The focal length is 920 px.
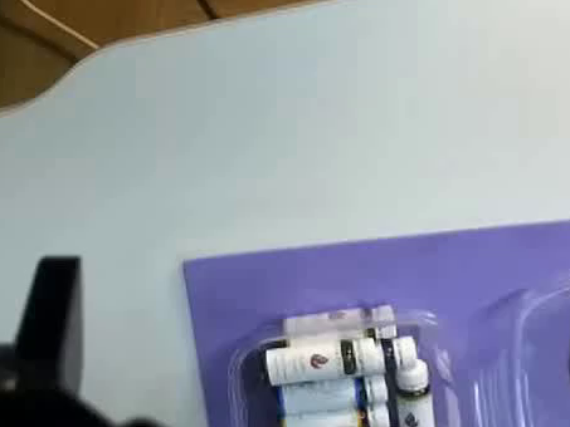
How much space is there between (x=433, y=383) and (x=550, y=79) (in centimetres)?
22.7

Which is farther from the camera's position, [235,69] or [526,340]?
[526,340]

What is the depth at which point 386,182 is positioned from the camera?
2.060 ft

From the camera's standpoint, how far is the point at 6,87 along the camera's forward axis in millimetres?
1417

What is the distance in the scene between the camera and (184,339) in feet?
2.19

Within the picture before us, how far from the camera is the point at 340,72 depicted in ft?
1.97

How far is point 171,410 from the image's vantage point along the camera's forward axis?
688 millimetres

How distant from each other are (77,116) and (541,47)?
29.9 centimetres

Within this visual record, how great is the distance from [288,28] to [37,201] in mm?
210

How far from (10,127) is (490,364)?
0.37 m

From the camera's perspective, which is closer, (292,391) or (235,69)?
(235,69)

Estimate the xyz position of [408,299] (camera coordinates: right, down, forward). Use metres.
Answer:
(0.083, 0.059, 0.657)

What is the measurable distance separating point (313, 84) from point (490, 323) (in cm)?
21.0

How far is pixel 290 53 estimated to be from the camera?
59.6 cm

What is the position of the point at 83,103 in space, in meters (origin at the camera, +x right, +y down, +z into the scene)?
(-0.135, -0.074, 0.605)

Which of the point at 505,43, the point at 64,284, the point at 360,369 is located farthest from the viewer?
the point at 360,369

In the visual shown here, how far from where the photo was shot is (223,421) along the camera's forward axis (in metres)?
0.69

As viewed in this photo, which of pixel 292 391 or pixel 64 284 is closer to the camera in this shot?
pixel 64 284

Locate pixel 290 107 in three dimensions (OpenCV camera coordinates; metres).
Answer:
(0.002, -0.070, 0.609)

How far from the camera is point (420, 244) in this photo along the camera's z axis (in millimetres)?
643

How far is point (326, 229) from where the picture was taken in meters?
0.64

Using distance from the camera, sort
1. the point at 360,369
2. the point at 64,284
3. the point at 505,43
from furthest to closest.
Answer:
1. the point at 360,369
2. the point at 505,43
3. the point at 64,284

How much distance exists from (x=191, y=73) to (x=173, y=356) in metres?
0.21
